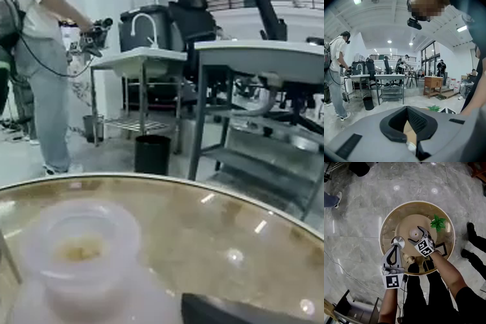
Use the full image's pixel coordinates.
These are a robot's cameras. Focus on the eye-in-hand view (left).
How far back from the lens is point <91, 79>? Roughly 1.62 m.
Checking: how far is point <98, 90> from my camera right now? Roughly 1.96 m.
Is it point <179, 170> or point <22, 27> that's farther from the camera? Point <179, 170>.
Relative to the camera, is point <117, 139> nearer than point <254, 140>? No.
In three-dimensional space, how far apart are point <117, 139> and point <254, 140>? Roughly 1.33 m.
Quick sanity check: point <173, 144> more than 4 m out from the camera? No.
